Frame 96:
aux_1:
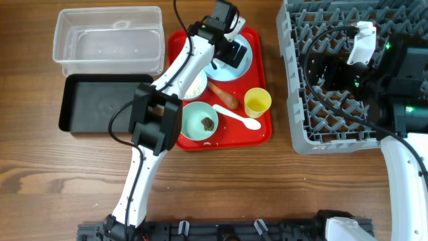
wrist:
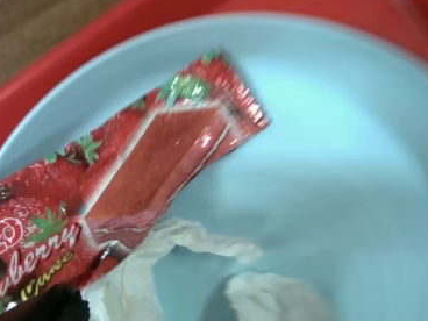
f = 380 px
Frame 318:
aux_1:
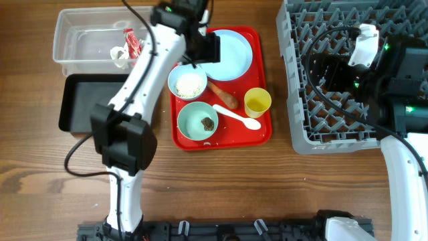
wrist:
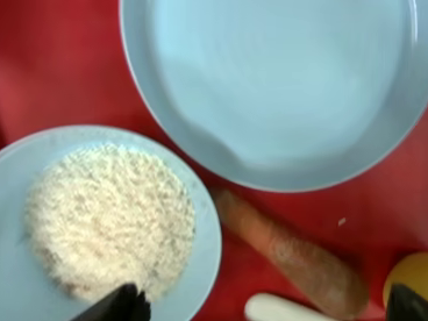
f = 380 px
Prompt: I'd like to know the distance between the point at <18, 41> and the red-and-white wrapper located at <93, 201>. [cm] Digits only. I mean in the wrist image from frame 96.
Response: 7.5

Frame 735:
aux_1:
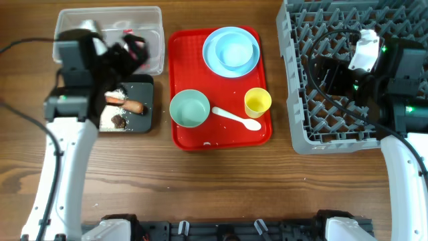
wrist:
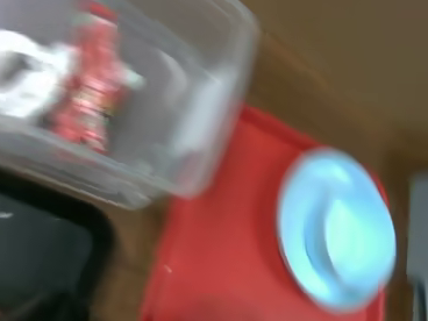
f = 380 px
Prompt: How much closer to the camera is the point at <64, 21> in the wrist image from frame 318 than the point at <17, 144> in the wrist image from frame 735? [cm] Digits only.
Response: 8.2

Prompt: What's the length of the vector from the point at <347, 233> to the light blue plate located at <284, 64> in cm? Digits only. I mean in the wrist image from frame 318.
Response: 11.9

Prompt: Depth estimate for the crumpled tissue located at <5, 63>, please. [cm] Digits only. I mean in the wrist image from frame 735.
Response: 31.0

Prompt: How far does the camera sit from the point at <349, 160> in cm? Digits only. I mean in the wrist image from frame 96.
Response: 12.3

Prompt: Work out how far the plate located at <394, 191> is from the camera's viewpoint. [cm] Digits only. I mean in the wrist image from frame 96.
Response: 11.9

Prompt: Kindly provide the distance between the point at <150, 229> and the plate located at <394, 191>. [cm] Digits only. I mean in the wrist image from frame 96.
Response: 8.1

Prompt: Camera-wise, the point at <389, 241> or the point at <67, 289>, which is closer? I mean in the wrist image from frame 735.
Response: point at <67, 289>

